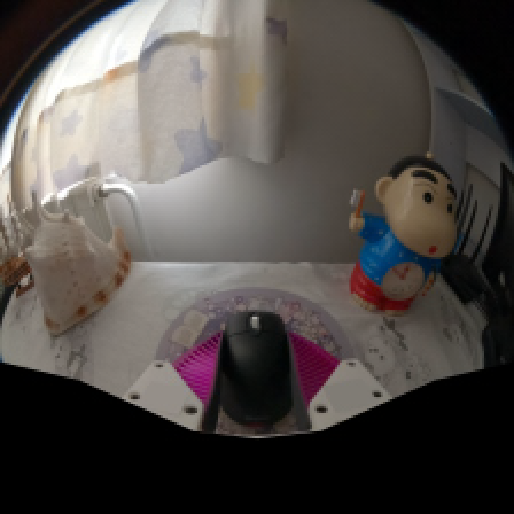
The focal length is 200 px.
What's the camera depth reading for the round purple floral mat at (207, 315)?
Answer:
About 23.7 centimeters
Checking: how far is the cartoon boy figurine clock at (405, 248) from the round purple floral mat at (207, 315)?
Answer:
About 25.6 centimeters
